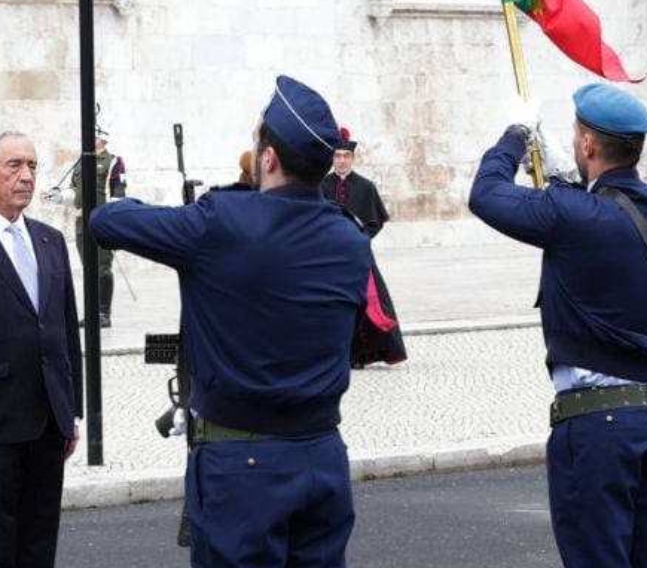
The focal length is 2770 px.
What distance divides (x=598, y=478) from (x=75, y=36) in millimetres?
20380

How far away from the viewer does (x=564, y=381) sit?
7497 mm

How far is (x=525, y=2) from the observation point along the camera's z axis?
33.0ft

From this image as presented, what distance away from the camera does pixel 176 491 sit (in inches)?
544

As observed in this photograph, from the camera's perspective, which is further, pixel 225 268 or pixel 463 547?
pixel 463 547

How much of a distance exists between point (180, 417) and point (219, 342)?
1227mm

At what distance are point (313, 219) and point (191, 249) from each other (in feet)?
1.04

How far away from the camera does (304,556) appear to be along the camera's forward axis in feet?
22.5

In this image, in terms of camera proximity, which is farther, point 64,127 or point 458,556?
point 64,127

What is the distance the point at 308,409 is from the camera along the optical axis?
6.85 metres

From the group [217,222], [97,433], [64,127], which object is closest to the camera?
[217,222]

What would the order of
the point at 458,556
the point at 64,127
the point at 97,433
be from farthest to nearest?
the point at 64,127, the point at 97,433, the point at 458,556

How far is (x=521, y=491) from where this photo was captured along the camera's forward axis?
14.0 meters

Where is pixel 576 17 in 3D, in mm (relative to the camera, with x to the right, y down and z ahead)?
(953, -1006, 10416)

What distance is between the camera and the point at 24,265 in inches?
361

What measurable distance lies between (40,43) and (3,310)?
1842 cm

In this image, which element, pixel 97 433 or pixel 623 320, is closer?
pixel 623 320

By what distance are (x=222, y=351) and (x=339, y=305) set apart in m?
0.32

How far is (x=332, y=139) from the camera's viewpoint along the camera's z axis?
6843 millimetres

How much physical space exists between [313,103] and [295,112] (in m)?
0.05

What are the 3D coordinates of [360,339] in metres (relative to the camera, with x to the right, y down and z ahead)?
(0.25, 0.37, 18.29)

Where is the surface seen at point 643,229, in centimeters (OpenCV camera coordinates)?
(86, -15, 741)

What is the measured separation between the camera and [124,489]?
44.7ft
